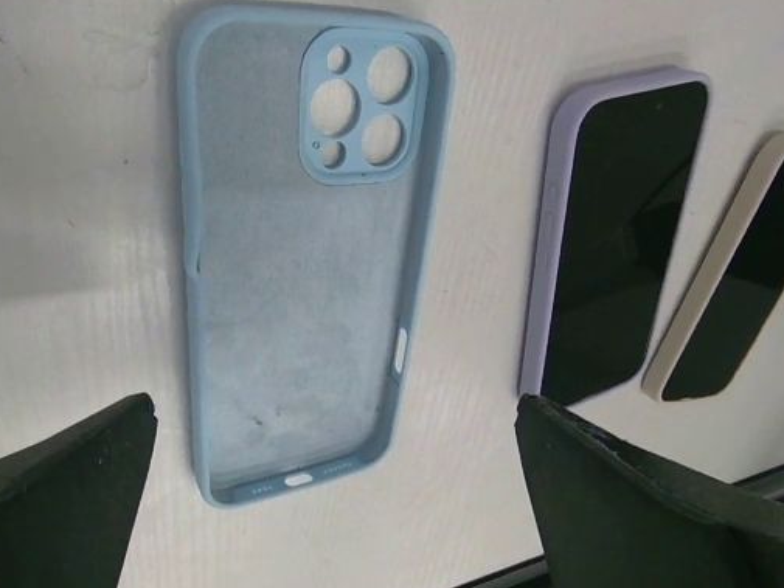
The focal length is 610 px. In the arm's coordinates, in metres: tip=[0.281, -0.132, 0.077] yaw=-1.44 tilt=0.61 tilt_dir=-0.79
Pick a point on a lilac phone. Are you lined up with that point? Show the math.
Lilac phone: pixel (612, 235)
Spot straight below the gripper: (241, 304)
Offset right in the picture ≈ 0.155 m
Offset up in the picture ≈ 0.001 m
Picture right, in the arm's axes = (cos(yaw), sin(yaw)) = (cos(-1.44), sin(-1.44)) = (0.130, -0.991)
Picture up, in the arm's axes = (-sin(yaw), cos(yaw)) = (0.991, 0.130)
Move = offset right × picture right + offset up × picture up = 0.155 × (0.130, -0.991) + 0.001 × (0.991, 0.130) = (0.021, -0.153) m
Goal = tip + move = (0.281, -0.132) + (0.021, -0.153) = (0.302, -0.285) m
Distance to move = √(0.021² + (-0.153)²) = 0.154 m
Lined up (within 0.02 m)? 0.154 ≥ 0.02, so no
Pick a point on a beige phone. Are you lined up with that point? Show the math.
Beige phone: pixel (749, 273)
Spot straight below the gripper: (241, 304)
Offset right in the picture ≈ 0.268 m
Offset up in the picture ≈ -0.040 m (as if seen from straight overhead; perspective puts the point's pixel above the landing spot)
Picture right, in the arm's axes = (cos(yaw), sin(yaw)) = (cos(-1.44), sin(-1.44)) = (0.130, -0.991)
Picture up, in the arm's axes = (-sin(yaw), cos(yaw)) = (0.991, 0.130)
Move = offset right × picture right + offset up × picture up = 0.268 × (0.130, -0.991) + (-0.040) × (0.991, 0.130) = (-0.005, -0.271) m
Goal = tip + move = (0.281, -0.132) + (-0.005, -0.271) = (0.276, -0.403) m
Distance to move = √((-0.005)² + (-0.271)²) = 0.271 m
Lined up (within 0.02 m)? 0.271 ≥ 0.02, so no
